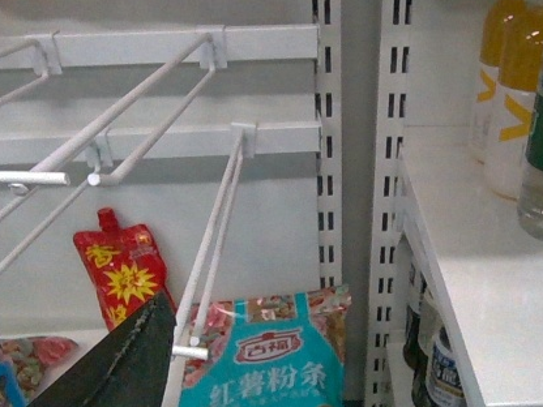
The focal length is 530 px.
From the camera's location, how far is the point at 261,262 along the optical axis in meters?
0.667

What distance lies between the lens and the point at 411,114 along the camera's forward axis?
555mm

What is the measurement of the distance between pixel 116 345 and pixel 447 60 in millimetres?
510

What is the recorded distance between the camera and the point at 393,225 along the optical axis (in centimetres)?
62.6

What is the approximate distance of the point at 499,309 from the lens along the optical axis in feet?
1.103

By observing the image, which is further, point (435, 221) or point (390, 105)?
point (390, 105)

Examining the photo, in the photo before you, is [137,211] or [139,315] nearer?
[139,315]

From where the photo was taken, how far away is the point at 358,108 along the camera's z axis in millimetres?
573

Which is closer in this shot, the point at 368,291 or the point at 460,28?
the point at 460,28

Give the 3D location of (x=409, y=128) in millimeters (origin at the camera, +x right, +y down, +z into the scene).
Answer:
(151, -82, 565)

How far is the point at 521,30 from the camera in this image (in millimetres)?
394

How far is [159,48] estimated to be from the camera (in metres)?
0.495

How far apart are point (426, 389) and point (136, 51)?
0.456 meters

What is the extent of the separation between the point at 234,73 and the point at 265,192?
146 millimetres

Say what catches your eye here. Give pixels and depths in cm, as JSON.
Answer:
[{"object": "teal snack packet", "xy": [253, 398], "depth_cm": 54.6}]

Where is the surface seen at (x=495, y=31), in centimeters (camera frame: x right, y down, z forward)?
(19.8, -15.3, 44.5)

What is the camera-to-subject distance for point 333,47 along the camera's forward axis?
53.2 centimetres

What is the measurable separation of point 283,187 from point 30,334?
0.387 meters
